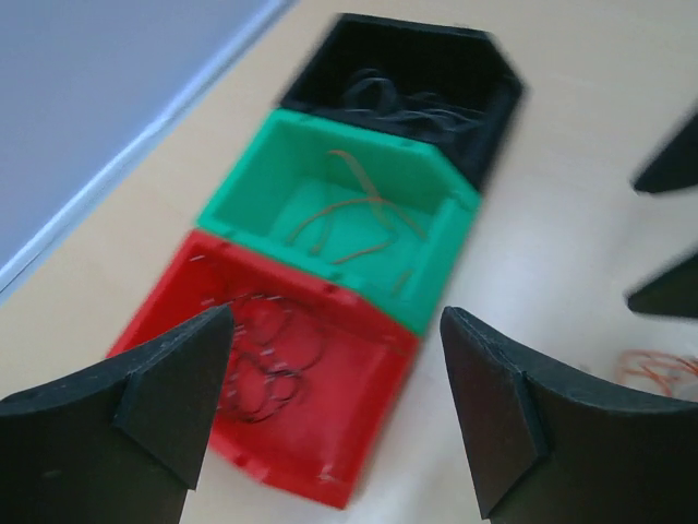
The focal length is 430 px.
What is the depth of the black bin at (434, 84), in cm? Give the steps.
Real span ≈ 17.7 cm
Opposite edges: (323, 43), (508, 121)
Apparent span = √((508 − 323)² + (121 − 43)²) = 201 px
Distance from the camera = focal length × real span ÷ apparent span = 430 × 17.7 ÷ 201 = 37.9 cm
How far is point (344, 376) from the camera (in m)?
0.322
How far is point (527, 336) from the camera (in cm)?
31.0
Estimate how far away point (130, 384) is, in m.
0.083
